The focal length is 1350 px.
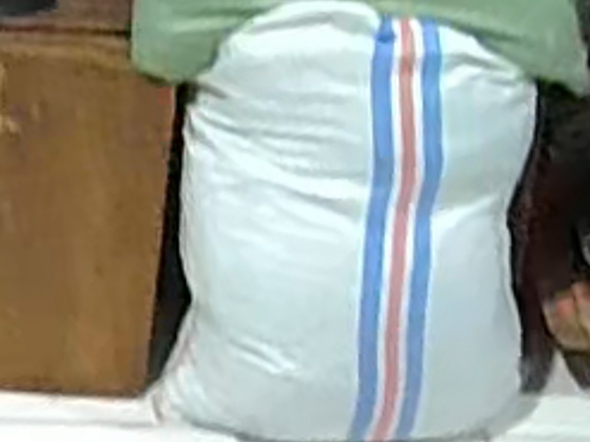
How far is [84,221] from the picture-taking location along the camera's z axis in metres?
2.117

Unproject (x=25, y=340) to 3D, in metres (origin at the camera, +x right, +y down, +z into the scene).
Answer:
(-0.439, 0.194, 2.181)

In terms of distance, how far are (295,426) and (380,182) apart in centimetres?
43.9

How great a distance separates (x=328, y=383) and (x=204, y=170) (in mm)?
376

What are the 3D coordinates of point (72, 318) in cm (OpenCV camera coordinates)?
(-35.8, 15.8, 216.5)

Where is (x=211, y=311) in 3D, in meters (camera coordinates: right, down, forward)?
(-0.132, 0.143, 2.123)

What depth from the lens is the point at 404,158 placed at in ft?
6.300

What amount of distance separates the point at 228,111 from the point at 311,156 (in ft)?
0.476

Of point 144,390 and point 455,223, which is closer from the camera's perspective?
point 455,223

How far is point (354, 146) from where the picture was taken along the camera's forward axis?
1940mm

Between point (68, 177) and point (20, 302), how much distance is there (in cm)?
22.7

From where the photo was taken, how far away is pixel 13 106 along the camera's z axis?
205.1cm

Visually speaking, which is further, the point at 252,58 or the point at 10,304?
the point at 10,304

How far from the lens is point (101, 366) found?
2.199 meters

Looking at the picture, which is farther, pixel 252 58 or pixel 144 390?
pixel 144 390

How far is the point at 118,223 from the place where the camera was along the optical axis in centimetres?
211.7

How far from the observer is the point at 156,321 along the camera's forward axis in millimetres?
2165

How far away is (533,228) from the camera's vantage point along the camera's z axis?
2.306 m

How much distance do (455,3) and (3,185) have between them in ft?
2.462

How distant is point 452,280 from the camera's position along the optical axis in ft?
6.572

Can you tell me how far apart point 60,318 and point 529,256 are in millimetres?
801
